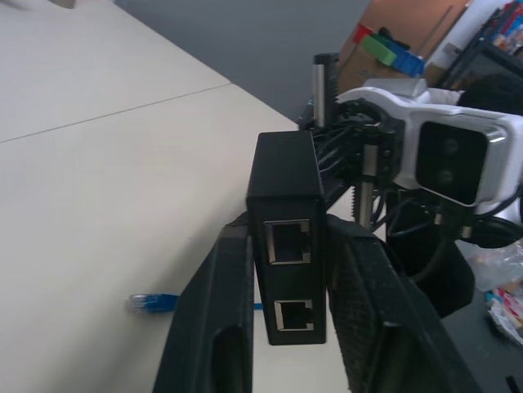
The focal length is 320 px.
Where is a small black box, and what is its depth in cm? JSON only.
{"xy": [286, 204], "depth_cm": 8.5}
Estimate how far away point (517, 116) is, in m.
0.14
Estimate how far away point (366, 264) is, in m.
0.07
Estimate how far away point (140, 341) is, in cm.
20.3
